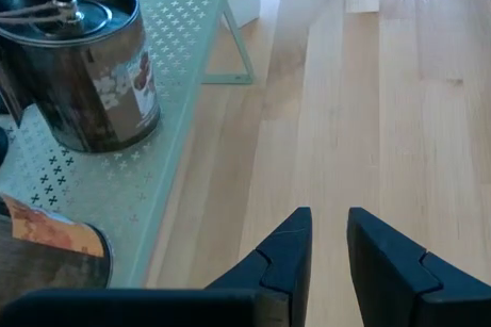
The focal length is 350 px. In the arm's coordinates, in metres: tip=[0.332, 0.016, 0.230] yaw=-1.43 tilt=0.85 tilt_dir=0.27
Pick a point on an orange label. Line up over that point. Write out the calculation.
Orange label: at (41, 227)
Where the gripper would land: (346, 303)
Error right in the picture ≈ -0.153 m
Error up in the picture ≈ 0.020 m
Picture right, in the arm's axes = (cos(yaw), sin(yaw)) = (cos(-1.43), sin(-1.43)) = (0.140, -0.990)
Picture up, in the arm's axes = (-sin(yaw), cos(yaw)) = (0.990, 0.140)
Move = error right × picture right + error up × picture up = -0.153 × (0.140, -0.990) + 0.020 × (0.990, 0.140) = (-0.002, 0.154) m
Target = tip + move = (0.332, 0.016) + (-0.002, 0.154) = (0.330, 0.170) m
Distance to move = √((-0.002)² + 0.154²) = 0.154 m
Lined up already (within 0.02 m)? 0.154 ≥ 0.02, so no
